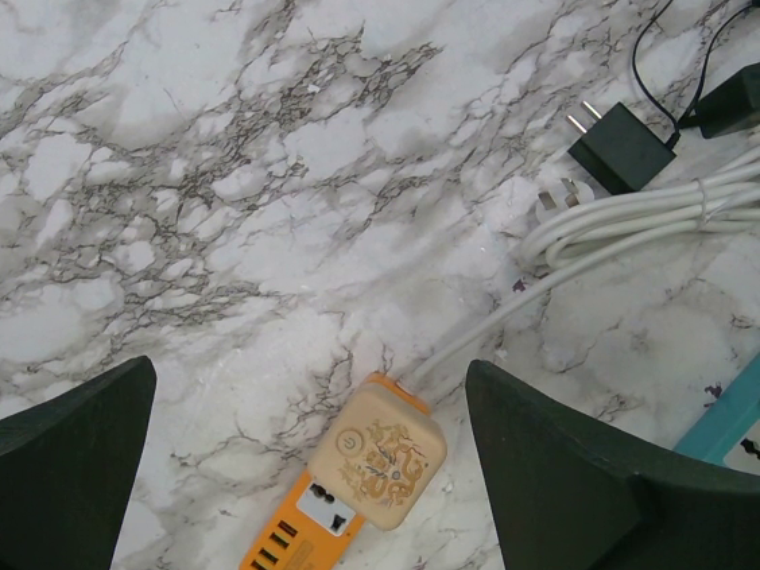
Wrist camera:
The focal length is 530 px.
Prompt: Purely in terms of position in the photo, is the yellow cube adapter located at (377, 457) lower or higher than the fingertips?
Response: Lower.

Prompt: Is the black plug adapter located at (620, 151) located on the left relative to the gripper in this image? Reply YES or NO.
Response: NO.

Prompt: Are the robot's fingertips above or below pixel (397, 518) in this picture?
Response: Above.

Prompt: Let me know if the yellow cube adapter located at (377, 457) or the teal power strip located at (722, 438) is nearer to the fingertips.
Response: The yellow cube adapter.

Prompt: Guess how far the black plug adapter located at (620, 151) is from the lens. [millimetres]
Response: 318 millimeters.

